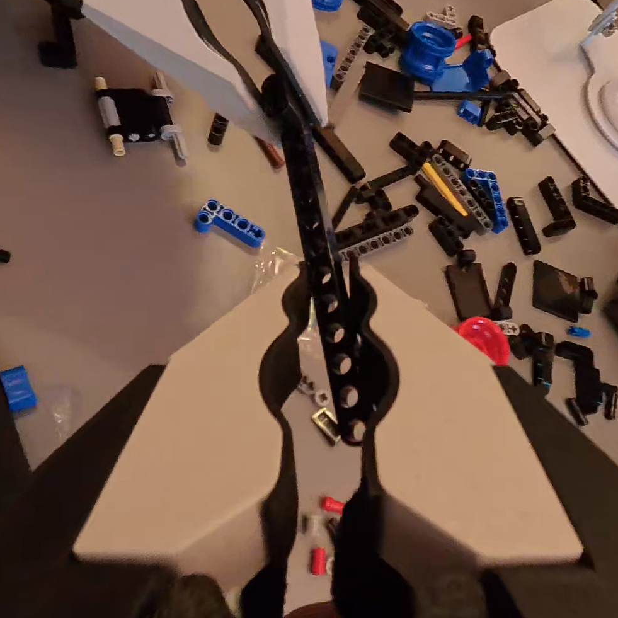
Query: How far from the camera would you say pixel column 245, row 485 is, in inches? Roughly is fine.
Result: Approximately 3 in.
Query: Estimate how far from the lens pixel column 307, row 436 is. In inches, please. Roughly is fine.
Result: Roughly 9 in from the viewpoint.
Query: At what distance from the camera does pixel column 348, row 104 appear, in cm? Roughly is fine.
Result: I'd estimate 30 cm.
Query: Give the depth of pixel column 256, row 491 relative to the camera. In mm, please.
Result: Roughly 71 mm.
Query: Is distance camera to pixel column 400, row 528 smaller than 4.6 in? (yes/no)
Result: yes
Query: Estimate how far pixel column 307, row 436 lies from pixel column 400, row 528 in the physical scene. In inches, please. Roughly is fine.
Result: They're about 6 in apart.
